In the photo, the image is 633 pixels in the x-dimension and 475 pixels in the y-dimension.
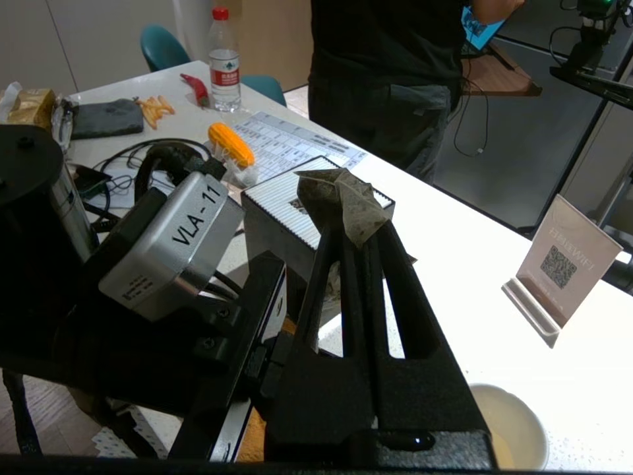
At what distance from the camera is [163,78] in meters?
1.099

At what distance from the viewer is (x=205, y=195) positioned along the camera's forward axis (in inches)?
7.07

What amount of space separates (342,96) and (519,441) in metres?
0.842

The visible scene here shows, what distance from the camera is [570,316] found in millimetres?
530

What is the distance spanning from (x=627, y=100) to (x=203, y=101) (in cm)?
108.8

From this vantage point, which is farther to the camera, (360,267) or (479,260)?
(479,260)

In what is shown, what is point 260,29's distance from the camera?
235.2 cm

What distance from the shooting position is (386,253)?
107 mm

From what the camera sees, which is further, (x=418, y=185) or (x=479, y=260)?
(x=418, y=185)

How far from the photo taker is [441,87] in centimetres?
95.5

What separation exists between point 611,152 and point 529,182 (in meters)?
0.284

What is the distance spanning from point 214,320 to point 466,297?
0.471m

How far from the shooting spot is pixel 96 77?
6.162 ft

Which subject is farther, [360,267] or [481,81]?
[481,81]

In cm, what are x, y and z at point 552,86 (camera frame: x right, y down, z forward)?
(77.1, -49.6, 136.7)

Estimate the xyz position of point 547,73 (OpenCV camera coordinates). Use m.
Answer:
(0.726, -0.515, 1.311)

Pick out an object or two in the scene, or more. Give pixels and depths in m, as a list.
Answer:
- crumpled tea bag [343, 201]: 0.111 m

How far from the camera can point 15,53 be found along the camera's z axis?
162.8 centimetres
